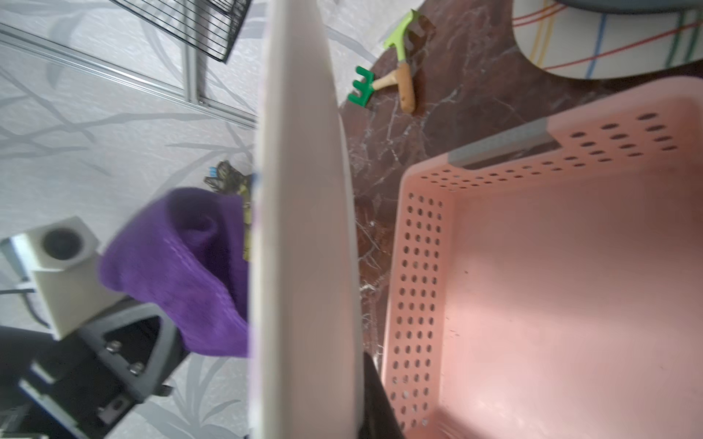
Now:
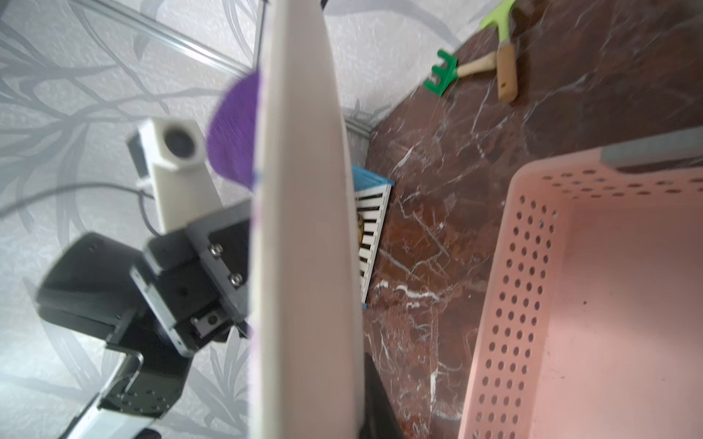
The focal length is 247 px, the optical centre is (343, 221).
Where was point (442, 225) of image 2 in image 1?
[372, 223]
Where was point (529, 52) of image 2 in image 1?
[421, 69]
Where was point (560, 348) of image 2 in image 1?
[453, 312]
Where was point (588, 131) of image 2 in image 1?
[460, 135]
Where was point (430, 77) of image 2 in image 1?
[355, 90]
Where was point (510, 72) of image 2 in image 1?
[408, 88]
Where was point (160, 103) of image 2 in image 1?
[83, 132]
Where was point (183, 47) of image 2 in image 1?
[105, 72]
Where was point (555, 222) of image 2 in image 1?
[442, 210]
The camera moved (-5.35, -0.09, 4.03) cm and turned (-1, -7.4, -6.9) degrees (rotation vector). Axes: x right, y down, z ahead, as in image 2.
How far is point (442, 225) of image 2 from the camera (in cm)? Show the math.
Same point in image 1: (372, 223)
Lens distortion: small
Corrected for the turn = (372, 223) rotated by (1, 7.4, 6.9) degrees = (405, 224)
Disparity in x = 405 − 442 = -37 px
Pixels from centre = 405 − 343 = 62 px
Depth = (focal length × move right − pixels from centre × move ahead) / disparity = (247 × (-5.35) − 62 × 4.03) / (-37) = (-1321.45 − 249.86) / (-37) = -1571.31 / (-37) = 42.5 cm
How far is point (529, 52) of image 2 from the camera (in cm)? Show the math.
Same point in image 1: (421, 69)
Lens distortion: small, but non-square pixels can throw off triangulation
Estimated depth ≈ 35.6 cm
